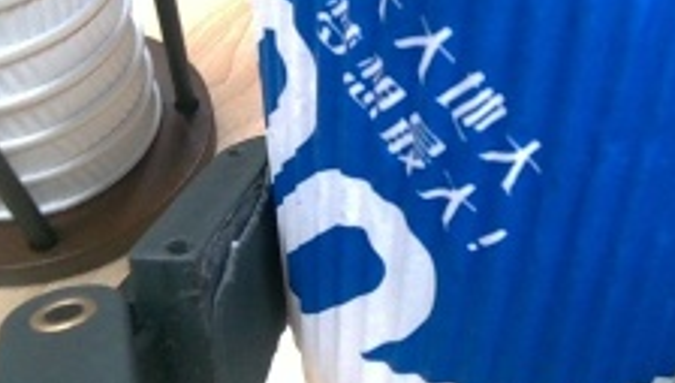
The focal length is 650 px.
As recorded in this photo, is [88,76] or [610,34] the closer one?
[610,34]

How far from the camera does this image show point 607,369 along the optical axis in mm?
66

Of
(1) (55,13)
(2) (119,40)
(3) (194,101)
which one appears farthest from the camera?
(3) (194,101)

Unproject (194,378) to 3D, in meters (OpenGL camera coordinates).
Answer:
(-0.014, -0.019, -0.072)

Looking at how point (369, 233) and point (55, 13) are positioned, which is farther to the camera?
point (55, 13)

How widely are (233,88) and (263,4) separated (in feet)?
0.654

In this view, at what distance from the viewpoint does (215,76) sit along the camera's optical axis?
264 millimetres

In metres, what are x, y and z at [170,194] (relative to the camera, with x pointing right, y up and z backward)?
(-0.052, 0.000, -0.217)

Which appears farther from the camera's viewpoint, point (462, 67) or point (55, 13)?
point (55, 13)

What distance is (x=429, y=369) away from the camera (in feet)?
0.225

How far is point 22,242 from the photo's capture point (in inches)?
8.14

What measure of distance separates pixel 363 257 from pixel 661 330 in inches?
1.25

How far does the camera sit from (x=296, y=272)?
0.077 metres

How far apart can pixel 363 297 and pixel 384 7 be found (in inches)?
1.19

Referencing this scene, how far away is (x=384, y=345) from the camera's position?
70 millimetres

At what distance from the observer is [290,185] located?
0.071 meters

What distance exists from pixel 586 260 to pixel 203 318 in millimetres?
38

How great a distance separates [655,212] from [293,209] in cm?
3.7

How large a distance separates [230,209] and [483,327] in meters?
0.032

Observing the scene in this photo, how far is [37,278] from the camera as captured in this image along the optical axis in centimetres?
20.8

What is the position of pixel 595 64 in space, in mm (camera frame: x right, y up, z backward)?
(20, 10, -49)

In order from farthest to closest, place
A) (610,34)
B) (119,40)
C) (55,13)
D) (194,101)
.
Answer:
1. (194,101)
2. (119,40)
3. (55,13)
4. (610,34)

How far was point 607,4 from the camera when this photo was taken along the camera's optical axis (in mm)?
46
